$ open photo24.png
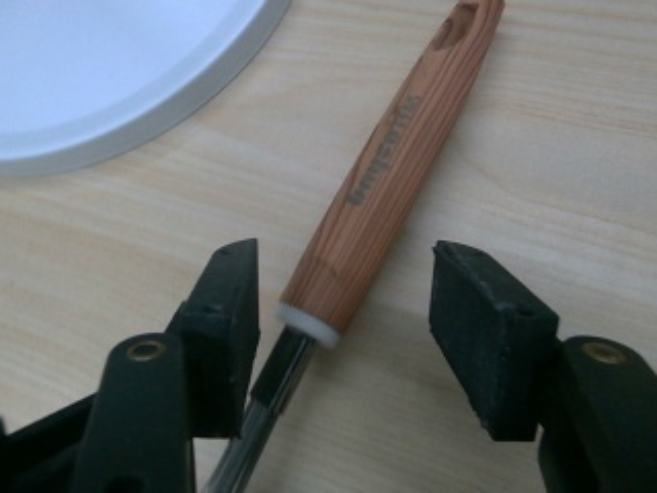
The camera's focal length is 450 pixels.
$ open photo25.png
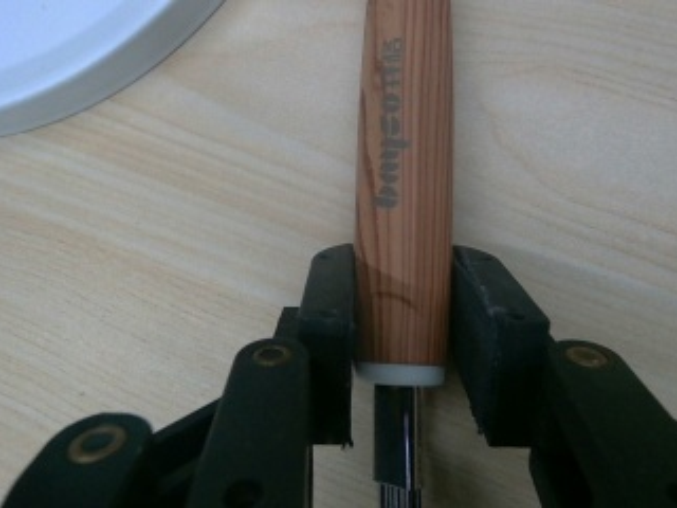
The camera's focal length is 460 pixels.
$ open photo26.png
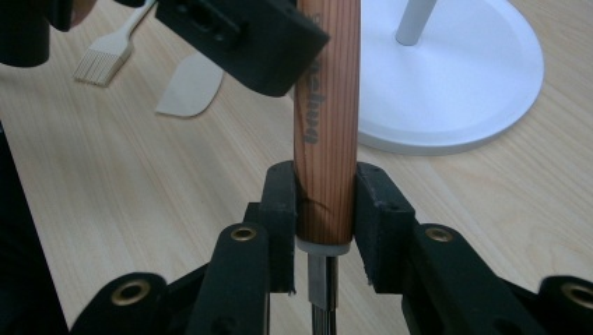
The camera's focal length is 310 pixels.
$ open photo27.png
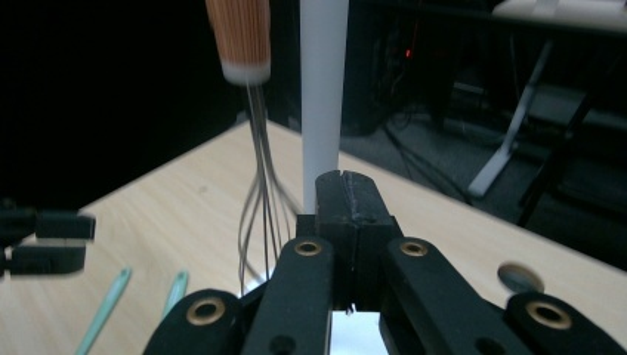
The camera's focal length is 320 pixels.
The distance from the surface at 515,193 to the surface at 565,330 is one thousand six hundred six millimetres.
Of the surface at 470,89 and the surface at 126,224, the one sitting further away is the surface at 470,89.
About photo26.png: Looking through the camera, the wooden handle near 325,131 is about eighty-four millimetres away.
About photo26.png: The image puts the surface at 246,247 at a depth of sixty-five millimetres.
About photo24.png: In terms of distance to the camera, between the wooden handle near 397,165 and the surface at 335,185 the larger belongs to the surface at 335,185.
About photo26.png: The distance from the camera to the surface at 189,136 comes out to two hundred twenty-three millimetres.
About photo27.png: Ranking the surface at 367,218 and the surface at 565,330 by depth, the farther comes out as the surface at 367,218.
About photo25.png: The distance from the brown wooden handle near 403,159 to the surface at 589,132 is fifty-six millimetres.
